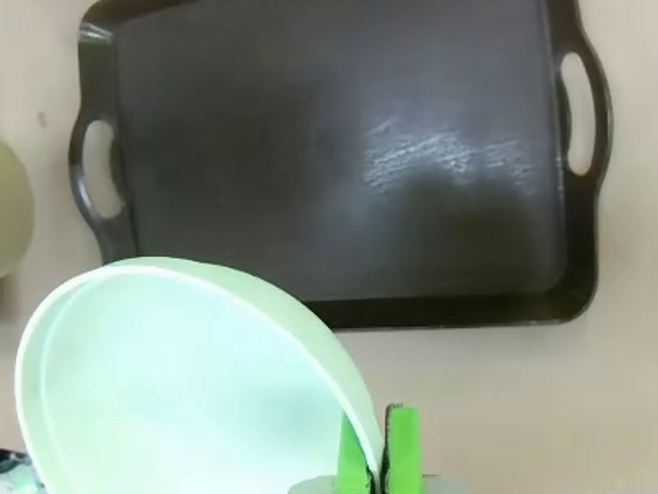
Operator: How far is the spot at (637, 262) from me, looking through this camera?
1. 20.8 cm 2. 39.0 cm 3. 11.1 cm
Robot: 2
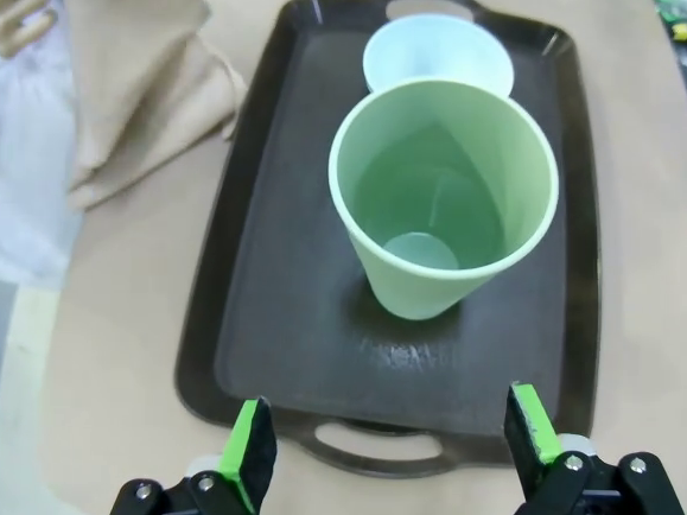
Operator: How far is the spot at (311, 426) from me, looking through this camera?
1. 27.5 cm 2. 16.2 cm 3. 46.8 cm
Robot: 1
